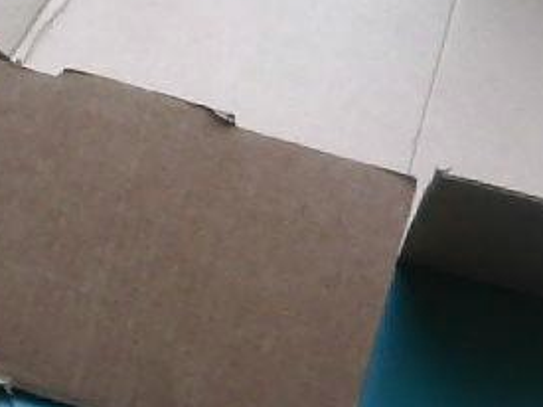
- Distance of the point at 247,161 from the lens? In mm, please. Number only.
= 312
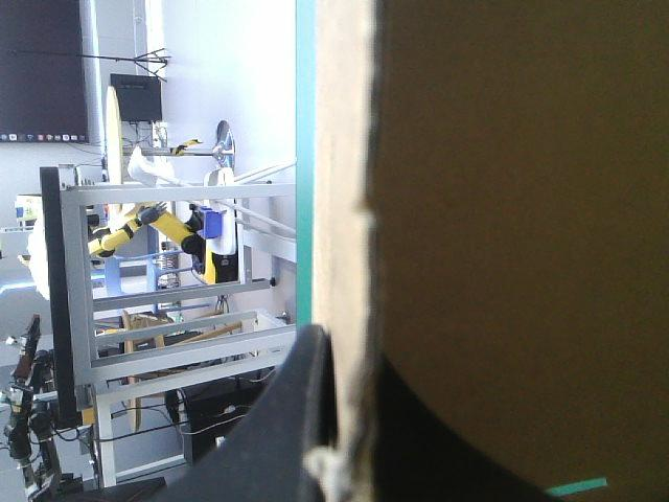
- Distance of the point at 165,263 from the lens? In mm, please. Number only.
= 4446
